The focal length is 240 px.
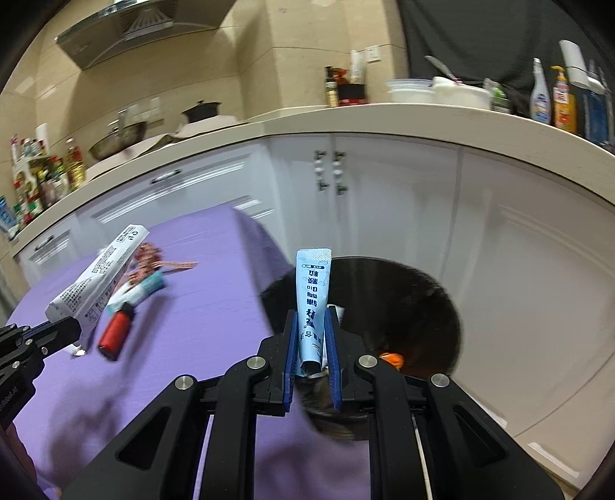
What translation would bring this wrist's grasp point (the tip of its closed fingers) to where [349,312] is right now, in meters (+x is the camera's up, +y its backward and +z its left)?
(-0.056, -0.268, -0.065)

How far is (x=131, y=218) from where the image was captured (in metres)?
0.664

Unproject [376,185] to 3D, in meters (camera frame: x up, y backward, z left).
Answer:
(0.166, -0.504, -0.149)

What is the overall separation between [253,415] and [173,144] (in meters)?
0.862

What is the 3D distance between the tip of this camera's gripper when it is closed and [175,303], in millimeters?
176

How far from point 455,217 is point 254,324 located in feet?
1.233

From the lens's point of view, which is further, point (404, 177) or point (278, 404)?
point (404, 177)

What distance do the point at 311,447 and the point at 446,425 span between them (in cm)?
10.3

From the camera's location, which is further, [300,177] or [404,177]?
[300,177]

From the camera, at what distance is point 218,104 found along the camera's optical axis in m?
0.880

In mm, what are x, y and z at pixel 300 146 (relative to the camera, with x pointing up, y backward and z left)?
(355, -684, 32)

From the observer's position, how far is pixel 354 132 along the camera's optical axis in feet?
1.569

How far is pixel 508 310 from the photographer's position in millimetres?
306

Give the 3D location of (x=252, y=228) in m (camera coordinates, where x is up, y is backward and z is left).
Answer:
(0.069, -0.522, 0.131)

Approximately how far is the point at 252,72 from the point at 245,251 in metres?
1.164

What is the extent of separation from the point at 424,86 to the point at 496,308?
2.252 feet

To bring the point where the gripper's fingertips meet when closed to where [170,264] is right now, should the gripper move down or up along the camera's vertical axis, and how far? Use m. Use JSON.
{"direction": "up", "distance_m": 0.029}

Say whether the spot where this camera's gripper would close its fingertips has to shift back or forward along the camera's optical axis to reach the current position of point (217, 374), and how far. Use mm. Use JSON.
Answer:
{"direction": "forward", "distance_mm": 25}

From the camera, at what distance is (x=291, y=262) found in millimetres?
1147

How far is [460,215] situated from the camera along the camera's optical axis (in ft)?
1.159

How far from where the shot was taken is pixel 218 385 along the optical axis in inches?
2.79

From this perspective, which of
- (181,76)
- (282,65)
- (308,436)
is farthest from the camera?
(181,76)

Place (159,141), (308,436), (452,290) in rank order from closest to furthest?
(308,436) → (452,290) → (159,141)

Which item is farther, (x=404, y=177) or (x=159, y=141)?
(x=159, y=141)

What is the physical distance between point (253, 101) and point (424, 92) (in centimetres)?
89.6

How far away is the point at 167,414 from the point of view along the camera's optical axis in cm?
5.1

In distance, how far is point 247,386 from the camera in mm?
65
